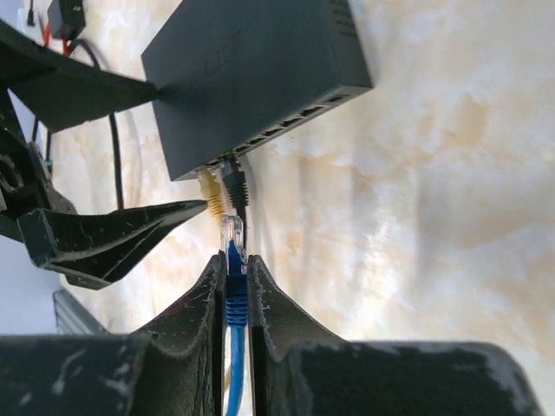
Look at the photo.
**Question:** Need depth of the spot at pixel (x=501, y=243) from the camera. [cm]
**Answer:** 14.9 cm

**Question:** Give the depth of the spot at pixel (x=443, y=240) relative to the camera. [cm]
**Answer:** 16.5 cm

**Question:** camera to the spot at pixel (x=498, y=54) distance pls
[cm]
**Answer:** 14.1 cm

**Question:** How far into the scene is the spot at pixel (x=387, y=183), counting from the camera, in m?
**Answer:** 0.179 m

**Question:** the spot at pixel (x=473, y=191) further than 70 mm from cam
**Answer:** Yes

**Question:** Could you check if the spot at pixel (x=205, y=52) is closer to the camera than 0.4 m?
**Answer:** Yes

